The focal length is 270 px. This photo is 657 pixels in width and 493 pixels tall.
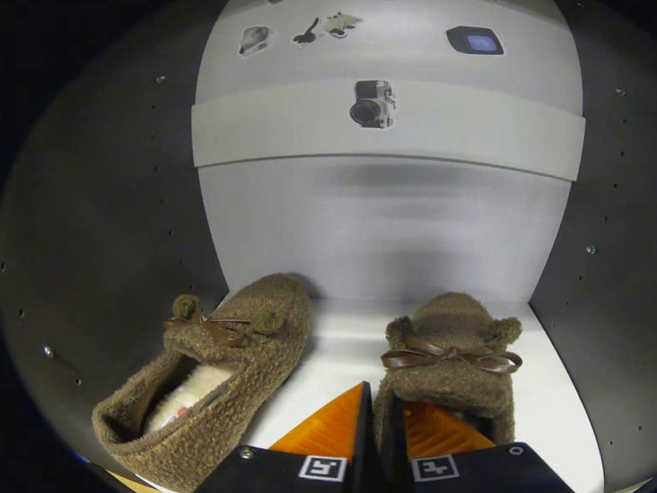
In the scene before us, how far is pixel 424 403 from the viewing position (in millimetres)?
97

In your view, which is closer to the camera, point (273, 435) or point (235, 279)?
point (273, 435)

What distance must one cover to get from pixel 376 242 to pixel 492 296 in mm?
138

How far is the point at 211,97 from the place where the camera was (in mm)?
195

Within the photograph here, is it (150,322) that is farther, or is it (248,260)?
(248,260)

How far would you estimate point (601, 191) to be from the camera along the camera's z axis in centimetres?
12.4

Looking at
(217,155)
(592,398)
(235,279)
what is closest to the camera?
(592,398)

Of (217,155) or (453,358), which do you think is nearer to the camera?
(453,358)

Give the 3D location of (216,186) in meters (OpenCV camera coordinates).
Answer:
(-0.106, -0.065, 0.235)

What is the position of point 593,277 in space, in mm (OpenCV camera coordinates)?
(198, 21, 132)

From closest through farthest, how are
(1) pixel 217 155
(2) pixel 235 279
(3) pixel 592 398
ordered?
1. (3) pixel 592 398
2. (1) pixel 217 155
3. (2) pixel 235 279

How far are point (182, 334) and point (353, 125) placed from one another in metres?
0.201

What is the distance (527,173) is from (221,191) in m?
0.266

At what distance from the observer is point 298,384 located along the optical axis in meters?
0.184

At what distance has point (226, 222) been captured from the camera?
251 mm

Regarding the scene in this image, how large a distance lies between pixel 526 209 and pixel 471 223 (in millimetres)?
53

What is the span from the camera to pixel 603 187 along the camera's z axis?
12.0cm

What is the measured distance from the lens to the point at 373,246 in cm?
23.5

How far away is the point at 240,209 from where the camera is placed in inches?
9.53

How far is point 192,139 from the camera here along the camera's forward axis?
0.215 metres

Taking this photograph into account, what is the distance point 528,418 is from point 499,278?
0.509 feet

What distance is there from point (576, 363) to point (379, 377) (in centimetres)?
17.0

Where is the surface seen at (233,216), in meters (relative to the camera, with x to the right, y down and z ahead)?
(-0.091, -0.034, 0.247)
